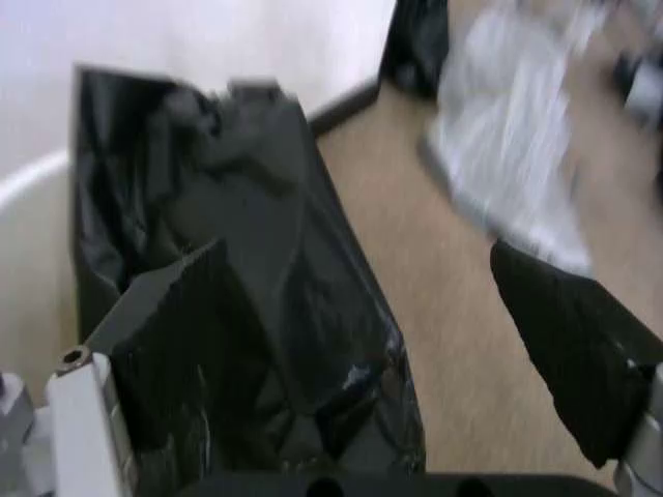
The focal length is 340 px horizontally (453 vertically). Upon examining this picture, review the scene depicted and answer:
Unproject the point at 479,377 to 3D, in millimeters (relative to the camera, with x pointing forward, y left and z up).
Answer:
(507, -226, -145)

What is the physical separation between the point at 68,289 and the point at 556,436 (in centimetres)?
60.5

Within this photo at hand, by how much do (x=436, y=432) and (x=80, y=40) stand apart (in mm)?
525

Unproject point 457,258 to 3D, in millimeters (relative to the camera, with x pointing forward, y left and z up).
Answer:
(598, -227, -11)

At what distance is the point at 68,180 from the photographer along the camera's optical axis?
0.755 feet

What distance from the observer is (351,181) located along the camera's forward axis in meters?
0.633

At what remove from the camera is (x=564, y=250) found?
603 millimetres

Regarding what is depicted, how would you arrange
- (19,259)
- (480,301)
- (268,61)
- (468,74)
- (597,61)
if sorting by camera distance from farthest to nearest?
(597,61), (468,74), (480,301), (268,61), (19,259)

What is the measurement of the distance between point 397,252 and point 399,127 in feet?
0.802

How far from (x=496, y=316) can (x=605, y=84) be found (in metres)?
0.729

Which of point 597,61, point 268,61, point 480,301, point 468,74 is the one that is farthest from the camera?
point 597,61

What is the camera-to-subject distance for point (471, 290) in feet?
1.879

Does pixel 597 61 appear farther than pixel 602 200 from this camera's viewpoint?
Yes

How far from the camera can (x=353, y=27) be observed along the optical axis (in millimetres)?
547

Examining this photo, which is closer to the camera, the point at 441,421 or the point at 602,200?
the point at 441,421

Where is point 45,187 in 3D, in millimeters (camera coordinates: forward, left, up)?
(221, 191, 31)

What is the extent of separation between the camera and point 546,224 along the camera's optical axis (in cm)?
60.3

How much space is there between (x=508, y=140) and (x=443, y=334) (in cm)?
29.8

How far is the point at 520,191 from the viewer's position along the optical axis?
59.5cm

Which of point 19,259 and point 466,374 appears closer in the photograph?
point 19,259

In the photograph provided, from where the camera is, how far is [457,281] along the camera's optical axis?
57.7 cm

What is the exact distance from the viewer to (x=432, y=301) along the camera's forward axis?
1.811 feet

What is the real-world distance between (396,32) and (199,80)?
0.481 meters
